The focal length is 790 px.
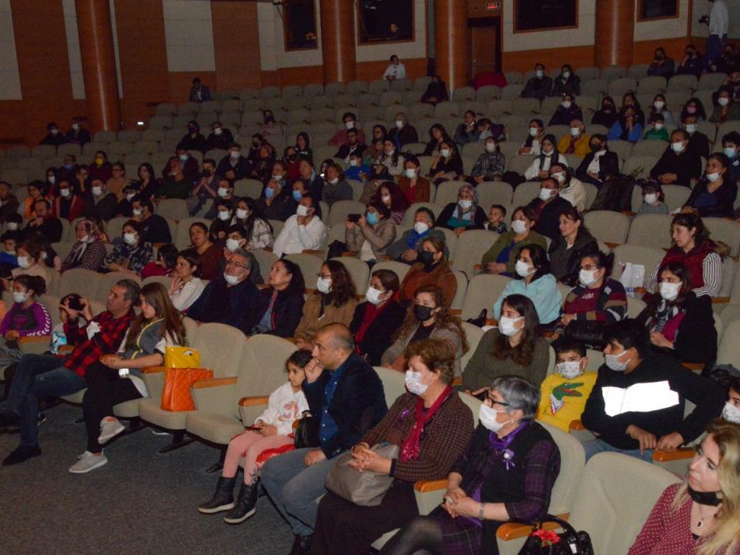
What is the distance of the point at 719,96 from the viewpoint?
9.72 meters

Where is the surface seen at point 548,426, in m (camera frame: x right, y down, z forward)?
(0.75, 0.62, 3.30)

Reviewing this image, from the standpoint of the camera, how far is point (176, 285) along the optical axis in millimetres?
6451

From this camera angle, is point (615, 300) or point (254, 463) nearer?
point (254, 463)

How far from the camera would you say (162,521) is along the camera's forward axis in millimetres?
4358

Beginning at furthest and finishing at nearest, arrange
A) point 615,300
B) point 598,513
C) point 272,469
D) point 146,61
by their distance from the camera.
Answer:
point 146,61 → point 615,300 → point 272,469 → point 598,513

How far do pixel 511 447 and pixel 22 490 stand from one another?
320cm

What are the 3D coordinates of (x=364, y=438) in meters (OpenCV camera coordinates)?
(-0.03, 0.78, 3.80)

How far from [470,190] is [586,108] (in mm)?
4425

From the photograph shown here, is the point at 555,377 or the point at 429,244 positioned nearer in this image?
the point at 555,377

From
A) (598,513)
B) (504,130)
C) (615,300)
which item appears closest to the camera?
(598,513)

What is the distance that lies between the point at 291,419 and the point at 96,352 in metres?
1.88

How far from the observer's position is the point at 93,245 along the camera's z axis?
7921mm

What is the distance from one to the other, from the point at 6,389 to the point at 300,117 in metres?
8.66

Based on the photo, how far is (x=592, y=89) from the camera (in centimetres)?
1210

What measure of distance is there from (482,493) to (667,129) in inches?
295

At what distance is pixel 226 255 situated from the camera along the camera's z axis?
692 centimetres

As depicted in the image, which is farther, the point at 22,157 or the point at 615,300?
the point at 22,157

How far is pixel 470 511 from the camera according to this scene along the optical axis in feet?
10.4

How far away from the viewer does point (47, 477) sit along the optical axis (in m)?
5.00

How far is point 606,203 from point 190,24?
1367cm

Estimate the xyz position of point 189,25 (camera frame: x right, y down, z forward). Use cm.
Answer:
(-426, -594, 1852)

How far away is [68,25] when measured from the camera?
1666 cm
